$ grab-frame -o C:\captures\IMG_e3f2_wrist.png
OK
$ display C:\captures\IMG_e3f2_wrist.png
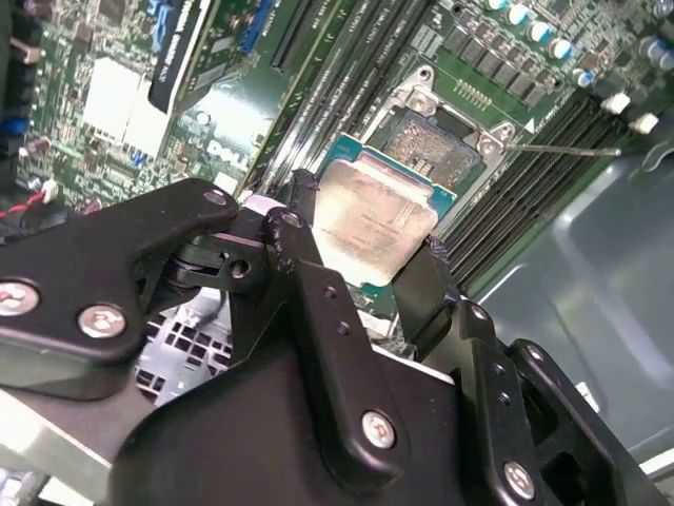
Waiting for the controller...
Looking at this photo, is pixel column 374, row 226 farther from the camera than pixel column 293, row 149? nope
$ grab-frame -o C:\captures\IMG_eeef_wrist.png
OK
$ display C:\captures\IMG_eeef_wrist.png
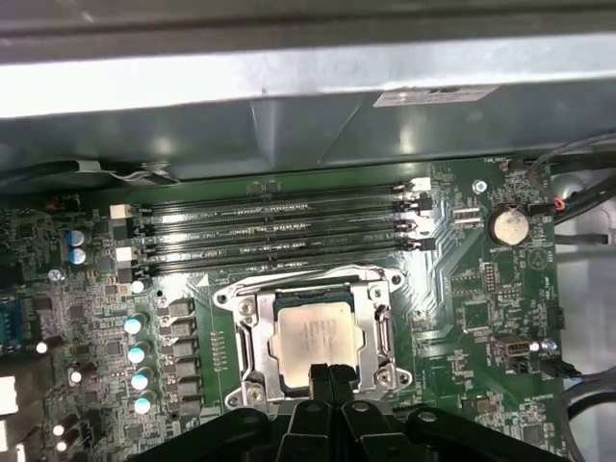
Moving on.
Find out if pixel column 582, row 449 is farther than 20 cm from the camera yep
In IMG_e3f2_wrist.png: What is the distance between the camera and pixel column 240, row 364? roughly 7.2 cm
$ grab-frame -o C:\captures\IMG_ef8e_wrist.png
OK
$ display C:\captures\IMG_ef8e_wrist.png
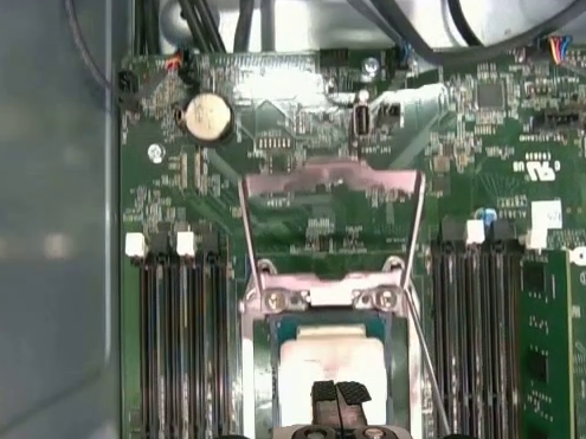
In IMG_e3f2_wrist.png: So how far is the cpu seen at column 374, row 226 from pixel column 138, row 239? roughly 8.3 cm
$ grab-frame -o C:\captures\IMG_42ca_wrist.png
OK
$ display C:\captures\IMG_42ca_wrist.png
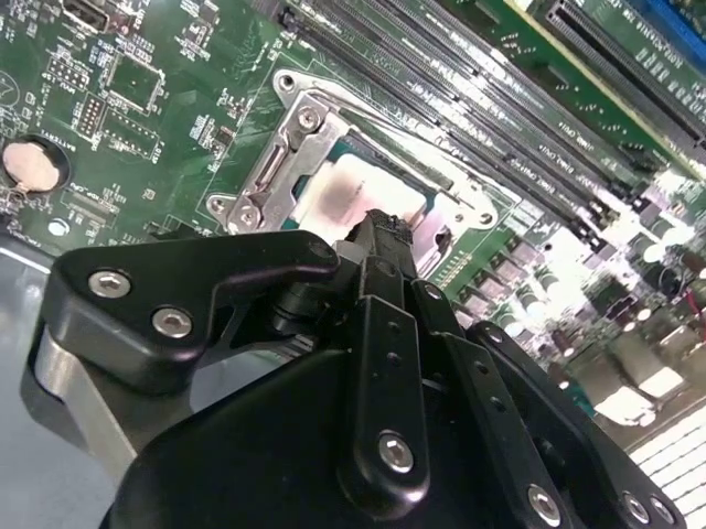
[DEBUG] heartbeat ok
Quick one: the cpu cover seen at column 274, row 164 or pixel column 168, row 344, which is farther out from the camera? the cpu cover seen at column 274, row 164
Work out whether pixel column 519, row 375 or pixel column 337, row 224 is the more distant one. pixel column 337, row 224
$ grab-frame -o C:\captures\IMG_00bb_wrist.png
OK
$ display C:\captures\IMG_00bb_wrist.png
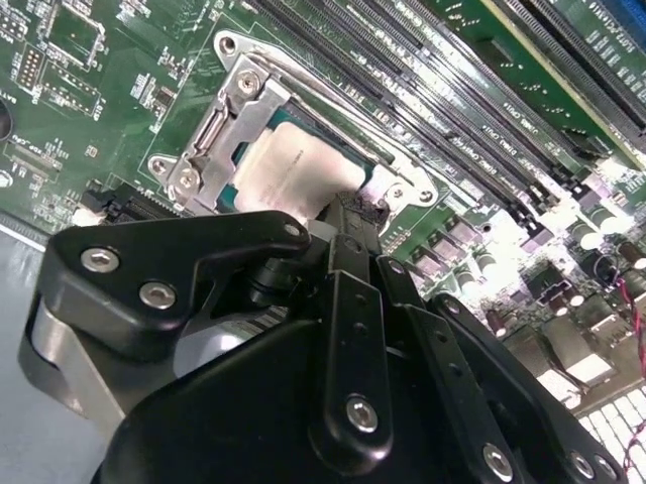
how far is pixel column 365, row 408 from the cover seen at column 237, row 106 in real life roughly 11.6 cm
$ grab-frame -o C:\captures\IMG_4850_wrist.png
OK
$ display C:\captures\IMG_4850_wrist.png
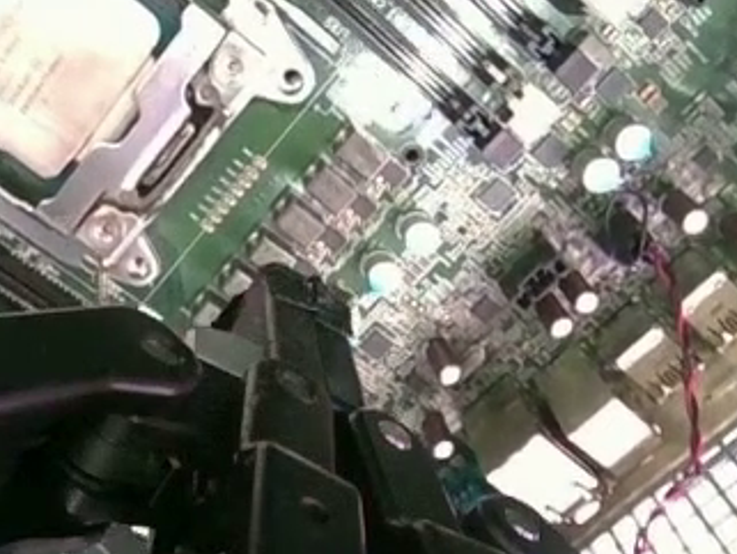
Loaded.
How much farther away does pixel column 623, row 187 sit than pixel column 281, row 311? roughly 8.2 cm
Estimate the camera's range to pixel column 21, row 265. roughly 20.9 cm
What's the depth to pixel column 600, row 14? roughly 19.3 cm
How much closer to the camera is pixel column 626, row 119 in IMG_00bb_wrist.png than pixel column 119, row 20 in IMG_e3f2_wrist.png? 7.6 cm
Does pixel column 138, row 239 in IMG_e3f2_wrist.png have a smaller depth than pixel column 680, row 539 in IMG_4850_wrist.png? yep
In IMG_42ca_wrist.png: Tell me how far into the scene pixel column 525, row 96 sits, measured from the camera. roughly 15.4 cm
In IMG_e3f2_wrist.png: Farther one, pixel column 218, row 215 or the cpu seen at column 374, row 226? the cpu seen at column 374, row 226
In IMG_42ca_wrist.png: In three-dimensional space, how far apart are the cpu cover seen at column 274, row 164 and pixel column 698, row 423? roughly 20.5 cm
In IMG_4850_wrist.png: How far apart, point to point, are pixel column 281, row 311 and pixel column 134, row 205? roughly 7.7 cm
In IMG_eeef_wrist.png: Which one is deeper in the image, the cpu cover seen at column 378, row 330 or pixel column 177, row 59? the cpu cover seen at column 378, row 330
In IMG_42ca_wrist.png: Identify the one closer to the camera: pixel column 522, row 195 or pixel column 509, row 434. pixel column 509, row 434
